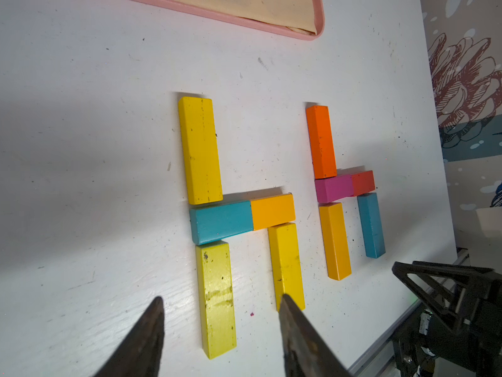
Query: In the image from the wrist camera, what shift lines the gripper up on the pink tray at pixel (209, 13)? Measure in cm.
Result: left by 1.0 cm and up by 13.6 cm
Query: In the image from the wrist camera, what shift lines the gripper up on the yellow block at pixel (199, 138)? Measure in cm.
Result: left by 1.8 cm and up by 3.7 cm
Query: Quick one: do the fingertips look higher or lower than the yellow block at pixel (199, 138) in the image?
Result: lower
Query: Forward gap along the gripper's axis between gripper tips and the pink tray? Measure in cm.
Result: 19.9 cm
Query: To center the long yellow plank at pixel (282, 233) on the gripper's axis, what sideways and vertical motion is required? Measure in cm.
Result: right by 6.9 cm and down by 6.0 cm
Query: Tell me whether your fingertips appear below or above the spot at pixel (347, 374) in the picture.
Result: above
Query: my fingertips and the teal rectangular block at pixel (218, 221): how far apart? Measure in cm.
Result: 9.9 cm
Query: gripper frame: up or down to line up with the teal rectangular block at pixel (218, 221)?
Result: down
